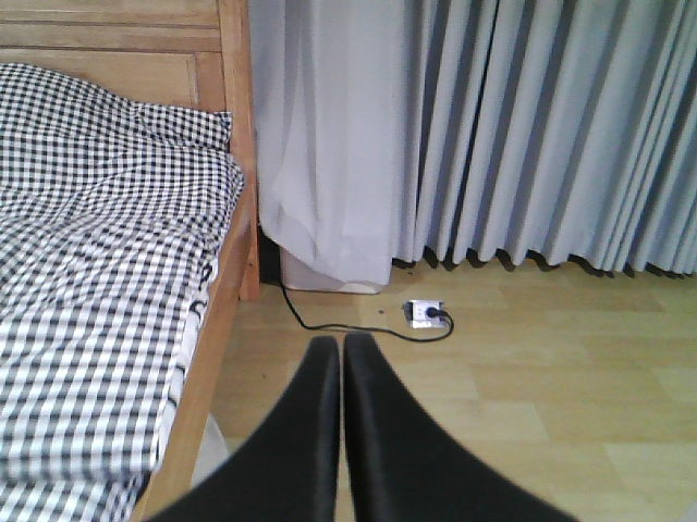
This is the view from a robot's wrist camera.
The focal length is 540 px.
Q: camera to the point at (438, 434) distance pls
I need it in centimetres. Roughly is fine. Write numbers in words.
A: eight centimetres
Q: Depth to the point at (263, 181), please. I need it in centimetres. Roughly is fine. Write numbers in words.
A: one hundred fifty-two centimetres
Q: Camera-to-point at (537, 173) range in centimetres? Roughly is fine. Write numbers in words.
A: one hundred sixty-nine centimetres
